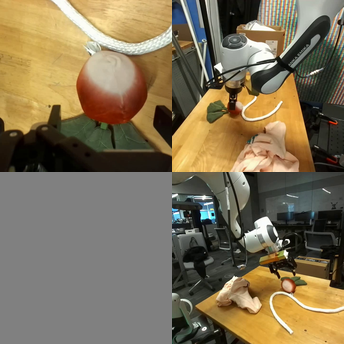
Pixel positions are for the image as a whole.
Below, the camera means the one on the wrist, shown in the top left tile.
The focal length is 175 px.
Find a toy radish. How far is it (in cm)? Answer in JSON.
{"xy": [111, 87], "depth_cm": 17.4}
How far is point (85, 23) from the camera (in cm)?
21.0
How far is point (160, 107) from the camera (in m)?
0.151
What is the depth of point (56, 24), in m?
0.232
